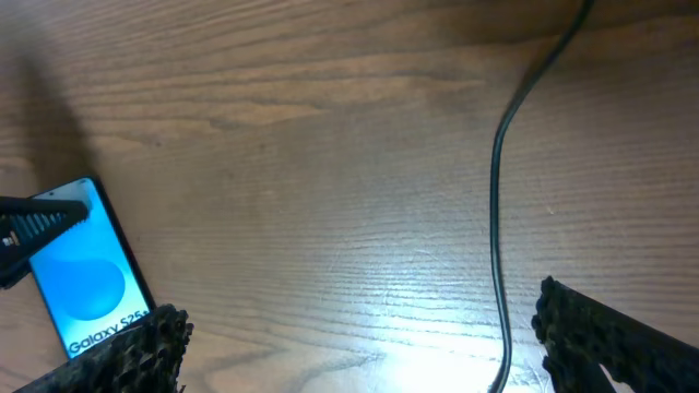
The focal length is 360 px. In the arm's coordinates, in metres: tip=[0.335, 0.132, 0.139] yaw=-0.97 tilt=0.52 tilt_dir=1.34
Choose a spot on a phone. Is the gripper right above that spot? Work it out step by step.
Phone: pixel (91, 284)
Spot straight below the gripper: (428, 238)
Error right in the picture ≈ -0.291 m
Error up in the picture ≈ -0.058 m
Picture right, in the arm's axes = (cos(yaw), sin(yaw)) = (cos(-0.97), sin(-0.97)) = (0.565, -0.825)
Picture up, in the arm's axes = (-sin(yaw), cos(yaw)) = (0.825, 0.565)
Move = error right · picture right + error up · picture up = -0.291 · (0.565, -0.825) + (-0.058) · (0.825, 0.565) = (-0.212, 0.207) m
Goal = tip + move = (0.335, 0.132) + (-0.212, 0.207) = (0.123, 0.339) m
Distance to move = √((-0.212)² + 0.207²) = 0.296 m
Lined up (within 0.02 m)? 0.296 ≥ 0.02, so no
